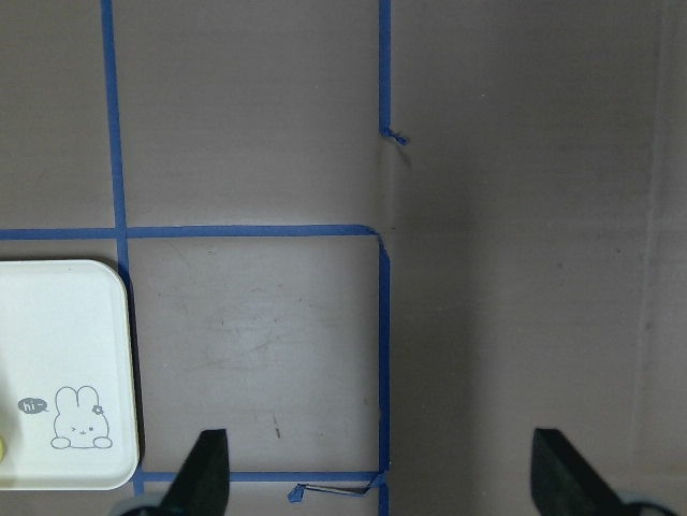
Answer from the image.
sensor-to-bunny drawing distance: 47.9 cm
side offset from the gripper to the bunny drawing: left 26.9 cm
